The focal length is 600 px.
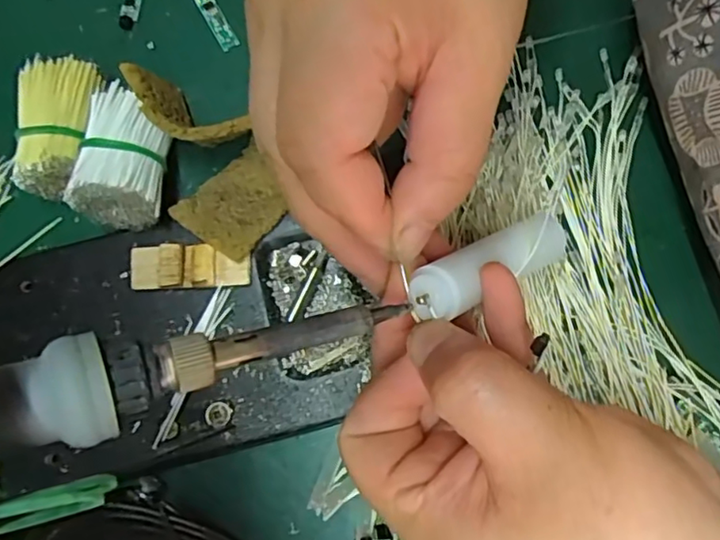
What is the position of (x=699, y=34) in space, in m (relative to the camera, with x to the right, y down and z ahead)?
(0.125, -0.087, 0.215)

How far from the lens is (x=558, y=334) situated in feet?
0.787

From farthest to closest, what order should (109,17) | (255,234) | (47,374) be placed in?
(109,17)
(255,234)
(47,374)

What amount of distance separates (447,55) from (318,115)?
37mm

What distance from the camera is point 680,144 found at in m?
0.234

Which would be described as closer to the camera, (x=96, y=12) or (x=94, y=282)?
(x=94, y=282)

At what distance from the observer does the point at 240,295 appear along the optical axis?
0.838 ft

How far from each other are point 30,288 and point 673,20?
0.284 metres

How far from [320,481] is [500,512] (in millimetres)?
116

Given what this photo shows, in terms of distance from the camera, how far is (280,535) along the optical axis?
0.817ft

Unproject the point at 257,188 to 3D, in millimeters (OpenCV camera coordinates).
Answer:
(-44, -35, 261)

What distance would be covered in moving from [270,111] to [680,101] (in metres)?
0.165

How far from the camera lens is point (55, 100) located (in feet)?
0.859

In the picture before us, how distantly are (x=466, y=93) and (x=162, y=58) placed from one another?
0.196m

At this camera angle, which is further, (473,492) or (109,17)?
(109,17)

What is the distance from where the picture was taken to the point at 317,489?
246mm

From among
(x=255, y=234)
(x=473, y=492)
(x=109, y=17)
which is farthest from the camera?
(x=109, y=17)

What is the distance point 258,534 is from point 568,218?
18.6 centimetres

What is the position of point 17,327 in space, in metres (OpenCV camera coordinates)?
(-0.144, 0.024, 0.264)

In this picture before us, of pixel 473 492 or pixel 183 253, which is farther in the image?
pixel 183 253

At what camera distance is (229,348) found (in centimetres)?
14.5

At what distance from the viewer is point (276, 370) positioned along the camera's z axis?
25.0 centimetres

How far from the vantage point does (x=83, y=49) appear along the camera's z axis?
0.985ft
